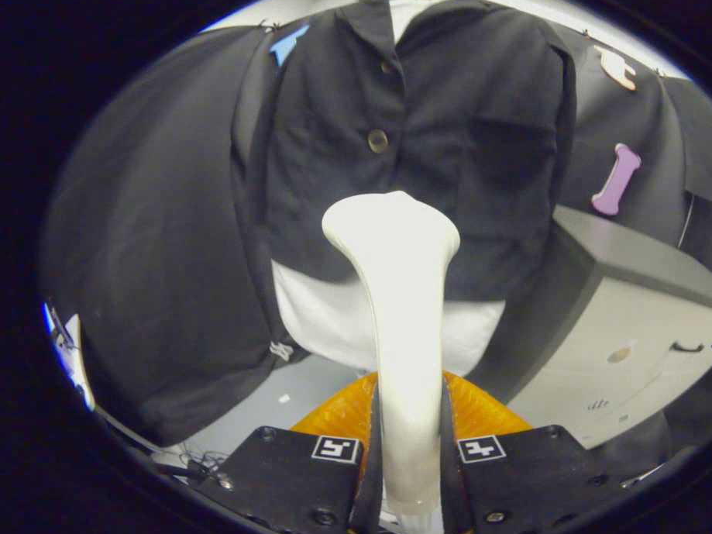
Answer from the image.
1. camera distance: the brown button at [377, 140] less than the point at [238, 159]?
yes
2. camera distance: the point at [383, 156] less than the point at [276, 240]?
yes
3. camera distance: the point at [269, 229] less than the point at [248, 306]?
yes
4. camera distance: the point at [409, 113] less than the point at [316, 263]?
yes
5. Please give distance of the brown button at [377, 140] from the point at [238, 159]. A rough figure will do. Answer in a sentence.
I'd say 87 centimeters.
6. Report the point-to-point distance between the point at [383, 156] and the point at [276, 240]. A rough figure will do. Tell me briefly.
Close to 19 centimeters.
